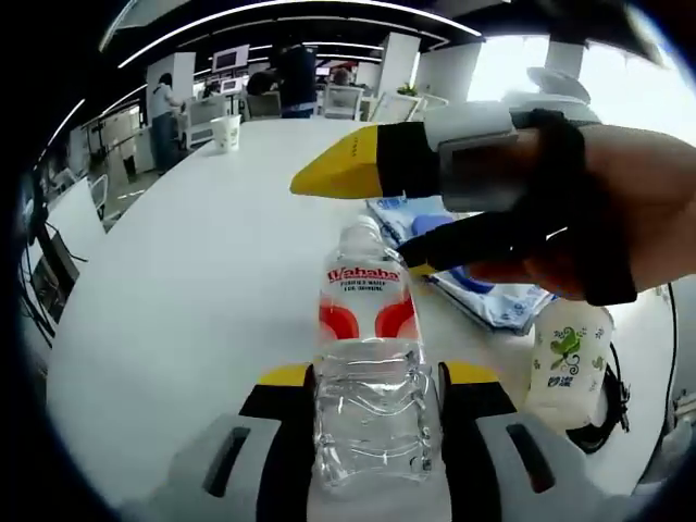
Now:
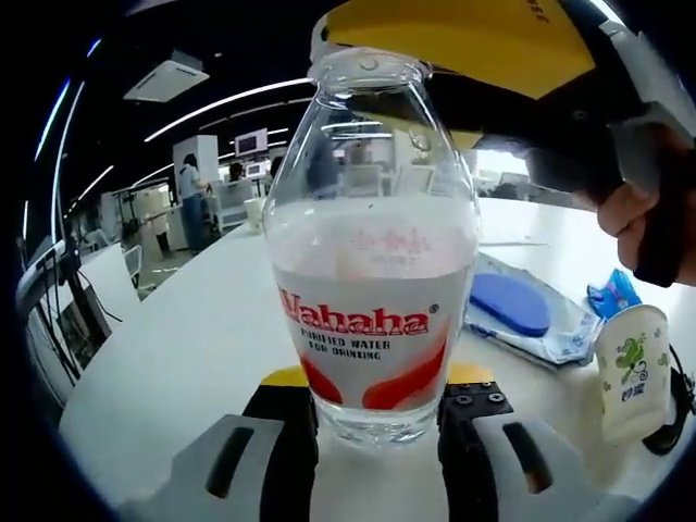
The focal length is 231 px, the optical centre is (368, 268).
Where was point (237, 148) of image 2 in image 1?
[215, 64]
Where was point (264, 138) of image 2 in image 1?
[245, 54]
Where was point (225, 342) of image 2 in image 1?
[183, 269]
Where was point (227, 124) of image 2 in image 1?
[208, 40]
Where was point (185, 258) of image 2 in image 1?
[151, 179]
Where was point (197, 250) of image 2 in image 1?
[163, 170]
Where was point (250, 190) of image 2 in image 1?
[223, 106]
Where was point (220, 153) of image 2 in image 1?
[196, 70]
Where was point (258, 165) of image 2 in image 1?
[234, 81]
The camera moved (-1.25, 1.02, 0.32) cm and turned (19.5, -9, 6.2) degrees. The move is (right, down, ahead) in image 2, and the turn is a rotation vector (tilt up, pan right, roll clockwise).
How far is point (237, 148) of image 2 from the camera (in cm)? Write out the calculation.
In image 1: (215, 64)
Lens distortion: too large to triangulate
Estimated depth ≈ 263.3 cm
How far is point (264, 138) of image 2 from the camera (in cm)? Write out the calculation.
In image 1: (245, 54)
Lens distortion: too large to triangulate
Estimated depth ≈ 259.0 cm
